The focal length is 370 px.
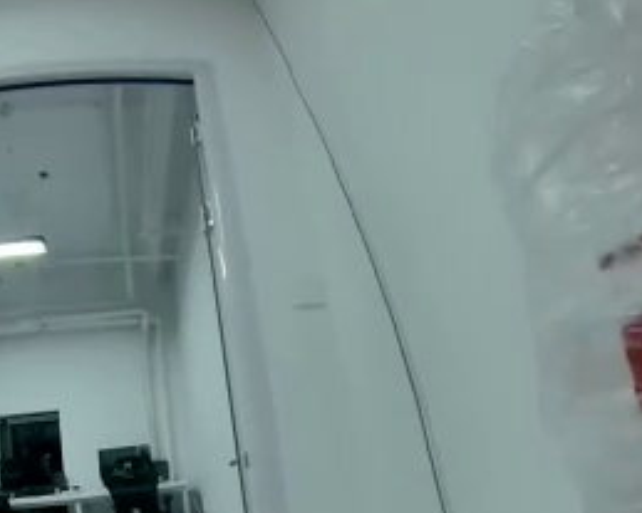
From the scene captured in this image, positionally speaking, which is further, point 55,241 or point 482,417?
point 55,241

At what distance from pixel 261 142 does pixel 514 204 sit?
1.017 meters

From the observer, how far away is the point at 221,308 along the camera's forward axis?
0.915 meters

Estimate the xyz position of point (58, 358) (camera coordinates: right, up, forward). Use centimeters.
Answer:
(-304.3, -102.1, 354.5)

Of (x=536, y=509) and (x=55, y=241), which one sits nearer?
(x=536, y=509)

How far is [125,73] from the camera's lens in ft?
4.043

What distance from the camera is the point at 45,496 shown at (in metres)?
2.593

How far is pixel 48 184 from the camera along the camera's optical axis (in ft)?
9.596

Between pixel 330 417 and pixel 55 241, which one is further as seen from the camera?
pixel 55 241

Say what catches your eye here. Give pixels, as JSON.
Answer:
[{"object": "glass door", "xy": [75, 350]}]

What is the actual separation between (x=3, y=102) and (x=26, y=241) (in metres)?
1.122

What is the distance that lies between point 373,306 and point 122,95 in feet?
8.297

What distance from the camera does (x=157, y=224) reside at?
3.542 m

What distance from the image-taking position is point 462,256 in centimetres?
66.5

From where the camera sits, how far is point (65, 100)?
245.9 centimetres

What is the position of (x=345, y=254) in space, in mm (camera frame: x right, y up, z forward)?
(62, 7, 982)

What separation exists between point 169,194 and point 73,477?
10.610ft

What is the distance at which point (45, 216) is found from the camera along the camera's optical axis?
3.145 meters
